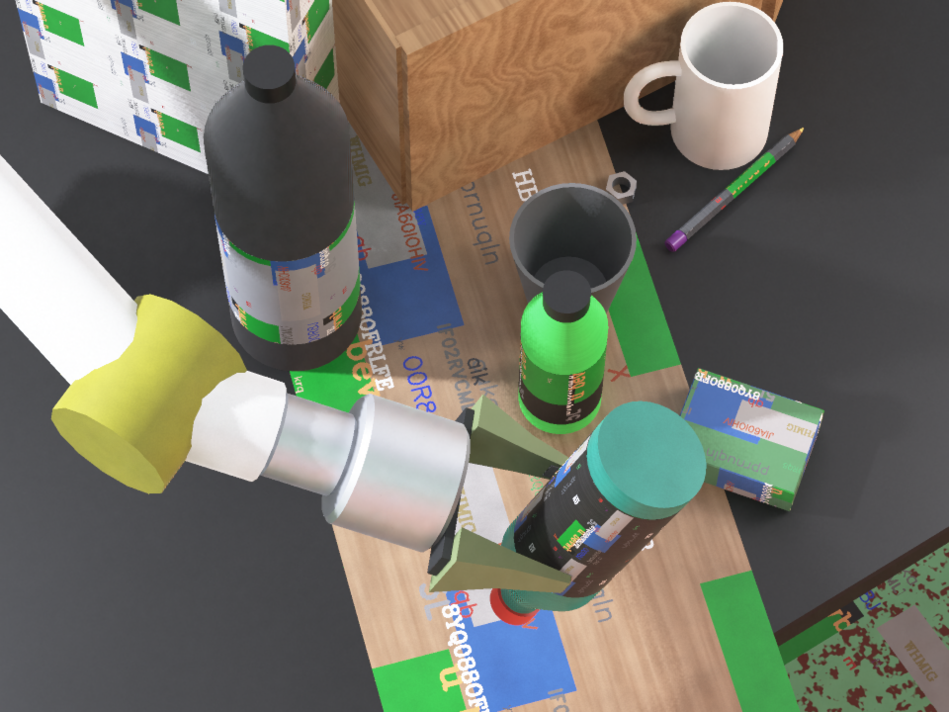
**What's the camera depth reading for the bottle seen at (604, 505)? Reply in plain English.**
From the viewpoint of this photo, the bottle seen at (604, 505) is 1.60 m away.

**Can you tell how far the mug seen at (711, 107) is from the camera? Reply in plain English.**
The camera sees the mug seen at (711, 107) at a depth of 1.95 m.

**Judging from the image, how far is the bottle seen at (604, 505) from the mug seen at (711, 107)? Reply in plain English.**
Measured point to point, the bottle seen at (604, 505) and the mug seen at (711, 107) are 0.44 m apart.

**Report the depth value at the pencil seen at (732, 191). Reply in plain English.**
The camera depth at the pencil seen at (732, 191) is 2.00 m.

